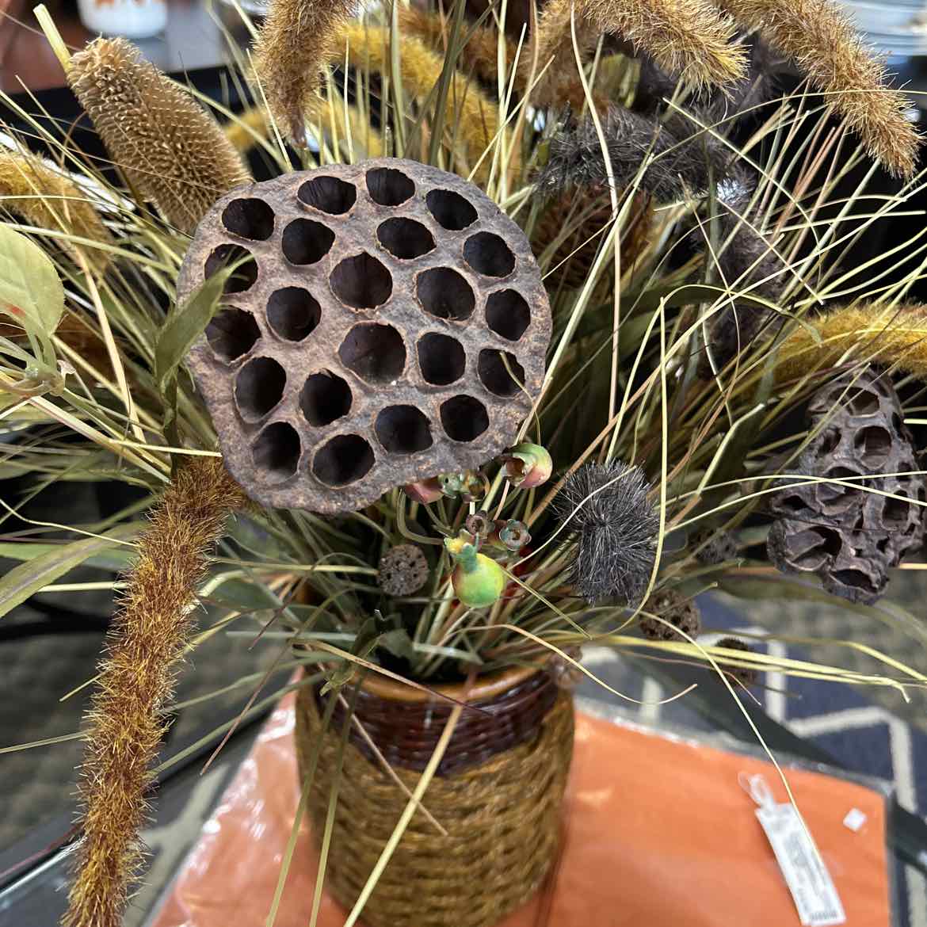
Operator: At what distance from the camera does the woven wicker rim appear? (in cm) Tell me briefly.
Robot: Somewhere near 58.6 cm.
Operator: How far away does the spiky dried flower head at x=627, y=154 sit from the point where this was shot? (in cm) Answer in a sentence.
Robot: It's roughly 52.5 cm from the lens.
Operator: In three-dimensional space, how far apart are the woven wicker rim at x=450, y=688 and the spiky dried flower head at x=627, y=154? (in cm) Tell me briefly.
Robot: Around 23.5 cm, point to point.
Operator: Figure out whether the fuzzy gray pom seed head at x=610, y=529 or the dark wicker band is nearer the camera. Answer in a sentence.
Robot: The fuzzy gray pom seed head sits closer.
